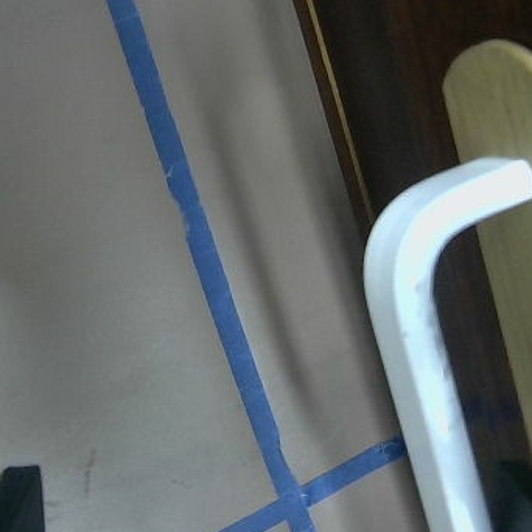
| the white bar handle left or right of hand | Right. |
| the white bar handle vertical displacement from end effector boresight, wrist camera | 5.6 cm up. |
